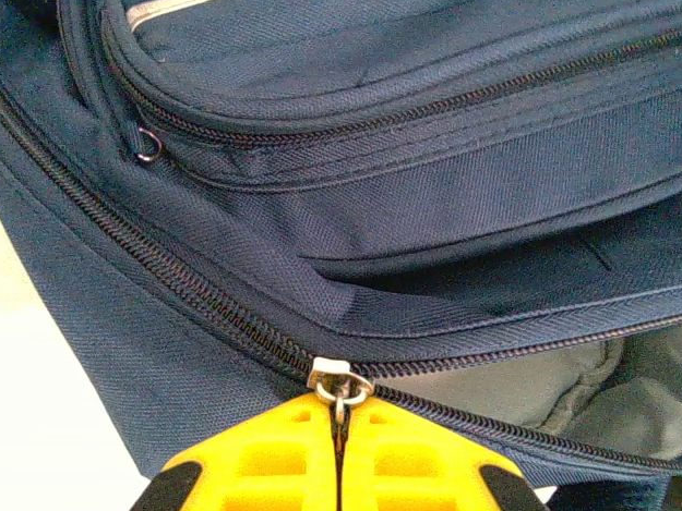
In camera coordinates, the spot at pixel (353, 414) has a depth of 0.079 m.
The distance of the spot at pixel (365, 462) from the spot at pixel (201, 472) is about 0.024 m.
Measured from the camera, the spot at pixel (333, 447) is 0.069 m away.
